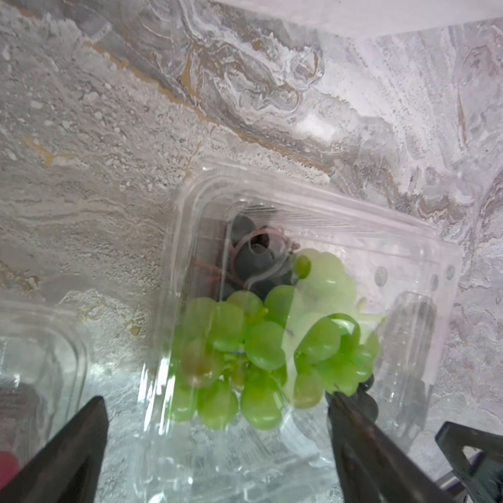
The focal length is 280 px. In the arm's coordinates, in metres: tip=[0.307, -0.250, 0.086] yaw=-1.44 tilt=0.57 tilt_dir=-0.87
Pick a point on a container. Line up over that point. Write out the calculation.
Container: pixel (195, 462)
Going straight down, the gripper lands at: (157, 322)
Error right in the image ≈ 0.021 m
Error up in the image ≈ -0.097 m
Image right, in the arm's axes = (cos(yaw), sin(yaw)) = (cos(-1.44), sin(-1.44)) = (0.130, -0.991)
Image up, in the arm's axes = (-sin(yaw), cos(yaw)) = (0.991, 0.130)
Move = error right * image right + error up * image up = 0.021 * (0.130, -0.991) + (-0.097) * (0.991, 0.130) = (-0.093, -0.033) m
New position = tip + move = (0.307, -0.250) + (-0.093, -0.033) = (0.214, -0.283) m
Length of the move = sqrt((-0.093)^2 + (-0.033)^2) = 0.099 m
Lined up before moving (within 0.02 m)? 0.099 >= 0.02, so no
